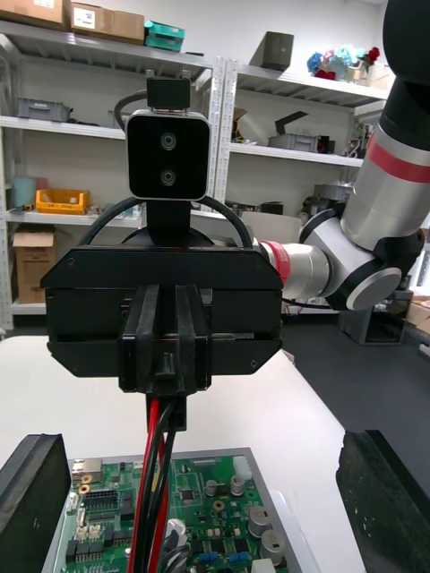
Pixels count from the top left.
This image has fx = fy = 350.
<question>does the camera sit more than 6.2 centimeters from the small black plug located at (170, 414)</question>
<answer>Yes</answer>
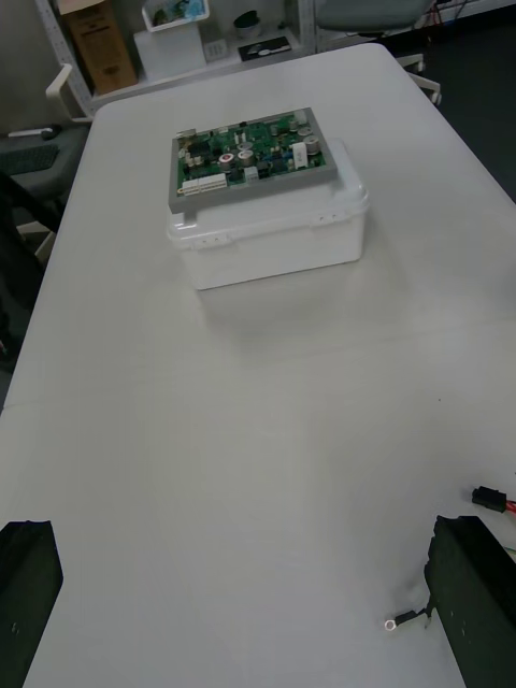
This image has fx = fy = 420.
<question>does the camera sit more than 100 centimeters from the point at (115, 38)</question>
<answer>Yes</answer>
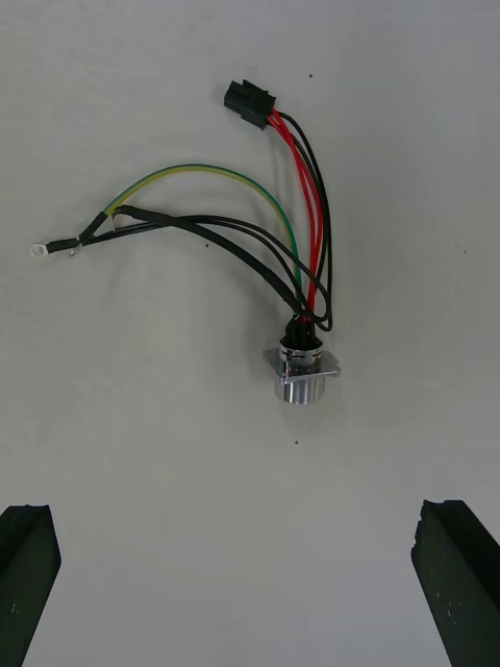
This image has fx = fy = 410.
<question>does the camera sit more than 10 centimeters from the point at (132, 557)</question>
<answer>Yes</answer>
